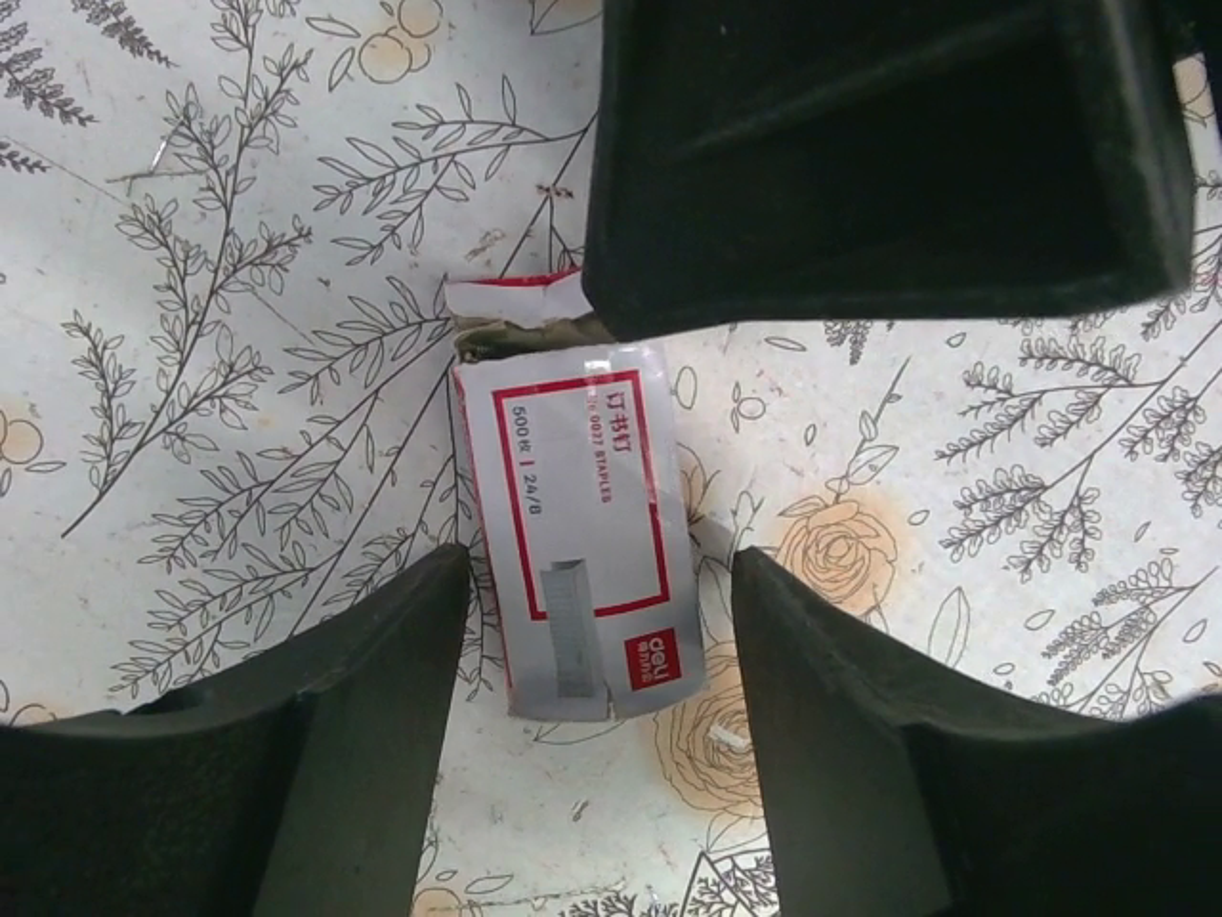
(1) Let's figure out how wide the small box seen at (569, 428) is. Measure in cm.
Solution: Just about 3.5 cm.
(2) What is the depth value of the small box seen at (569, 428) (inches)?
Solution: I'd say 5.1 in.
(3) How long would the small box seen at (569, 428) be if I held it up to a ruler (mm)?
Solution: 66 mm or so.
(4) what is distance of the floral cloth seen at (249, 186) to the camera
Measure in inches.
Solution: 5.5 in, roughly.
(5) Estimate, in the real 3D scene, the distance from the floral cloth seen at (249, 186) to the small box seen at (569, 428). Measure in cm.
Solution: My estimate is 7.8 cm.
